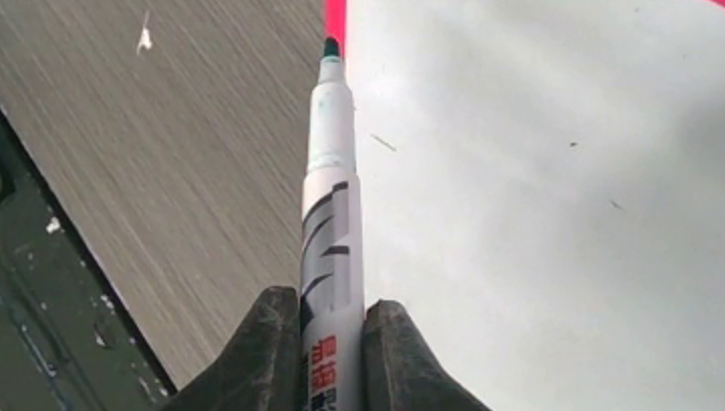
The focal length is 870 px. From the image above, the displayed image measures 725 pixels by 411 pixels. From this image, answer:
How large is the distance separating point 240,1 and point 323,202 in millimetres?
323

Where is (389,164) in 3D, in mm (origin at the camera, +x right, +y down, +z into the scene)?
(8, -12, 249)

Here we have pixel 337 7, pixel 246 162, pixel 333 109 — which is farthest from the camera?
pixel 246 162

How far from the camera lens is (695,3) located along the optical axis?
154 mm

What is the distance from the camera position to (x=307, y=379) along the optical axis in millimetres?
122

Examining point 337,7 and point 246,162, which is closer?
point 337,7

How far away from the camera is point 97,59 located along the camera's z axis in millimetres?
477

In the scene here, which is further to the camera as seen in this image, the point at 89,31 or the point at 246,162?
the point at 89,31

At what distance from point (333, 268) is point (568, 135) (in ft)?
0.282

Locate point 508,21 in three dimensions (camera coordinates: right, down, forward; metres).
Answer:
(0.031, -0.039, 0.187)

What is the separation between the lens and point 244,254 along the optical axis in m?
0.445

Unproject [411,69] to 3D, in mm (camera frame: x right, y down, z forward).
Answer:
(12, -34, 217)

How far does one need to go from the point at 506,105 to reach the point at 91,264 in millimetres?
339

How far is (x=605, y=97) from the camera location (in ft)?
0.603

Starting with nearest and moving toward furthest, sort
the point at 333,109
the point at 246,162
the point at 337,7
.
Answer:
the point at 333,109
the point at 337,7
the point at 246,162

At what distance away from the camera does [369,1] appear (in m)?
0.208

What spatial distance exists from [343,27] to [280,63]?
0.221 m

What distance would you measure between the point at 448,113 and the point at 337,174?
7.9 centimetres

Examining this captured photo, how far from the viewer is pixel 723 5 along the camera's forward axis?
0.492 ft

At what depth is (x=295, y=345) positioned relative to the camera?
0.119 m

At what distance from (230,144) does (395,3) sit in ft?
0.840

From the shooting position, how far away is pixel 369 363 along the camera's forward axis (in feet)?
0.401
